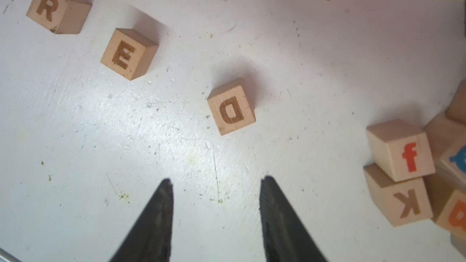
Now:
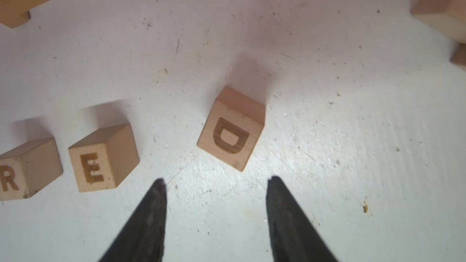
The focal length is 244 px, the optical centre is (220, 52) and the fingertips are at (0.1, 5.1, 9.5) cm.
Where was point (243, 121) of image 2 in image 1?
[246, 110]
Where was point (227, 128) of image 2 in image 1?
[233, 105]
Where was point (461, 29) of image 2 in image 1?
[382, 156]
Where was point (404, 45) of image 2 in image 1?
[350, 140]
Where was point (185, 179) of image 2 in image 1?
[167, 109]
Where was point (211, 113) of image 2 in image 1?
[229, 89]
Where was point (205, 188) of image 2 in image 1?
[176, 125]
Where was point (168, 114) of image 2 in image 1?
[190, 62]
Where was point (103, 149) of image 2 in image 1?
[142, 51]
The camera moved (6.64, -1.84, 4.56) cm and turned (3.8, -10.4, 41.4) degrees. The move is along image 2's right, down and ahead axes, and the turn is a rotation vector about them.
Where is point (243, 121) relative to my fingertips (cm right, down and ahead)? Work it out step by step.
In image 1: (246, 110)
Lens distortion: small
Corrected for the turn = (246, 110) rotated by (-3.8, 10.4, -41.4) degrees = (330, 79)
Disparity in x = 330 - 243 = 87 px
Pixels from centre = 330 - 220 = 110 px
Depth = (focal length · move right - pixels from centre · move ahead) / disparity = (244 · 6.64 - 110 · 4.56) / 87 = (1620.16 - 501.6) / 87 = 1118.56 / 87 = 12.9 cm
Right of the camera ≈ 1.2 cm
Down from the camera ≈ 3.4 cm
Offset = (right, down, depth) - fingertips = (1.2, 3.4, 12.9) - (0.1, 5.1, 9.5) = (1.1, -1.7, 3.4) cm
If I closed now, would that point be between the fingertips? no
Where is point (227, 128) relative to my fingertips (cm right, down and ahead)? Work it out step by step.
In image 1: (233, 105)
Lens distortion: small
Corrected for the turn = (233, 105) rotated by (-3.8, 10.4, -41.4) degrees = (315, 84)
Disparity in x = 315 - 227 = 88 px
Pixels from centre = 315 - 220 = 95 px
Depth = (focal length · move right - pixels from centre · move ahead) / disparity = (244 · 6.64 - 95 · 4.56) / 88 = (1620.16 - 433.2) / 88 = 1186.96 / 88 = 13.5 cm
Right of the camera ≈ 0.4 cm
Down from the camera ≈ 3.9 cm
Offset = (right, down, depth) - fingertips = (0.4, 3.9, 13.5) - (0.1, 5.1, 9.5) = (0.3, -1.2, 4.0) cm
If I closed now, would that point be between the fingertips? no
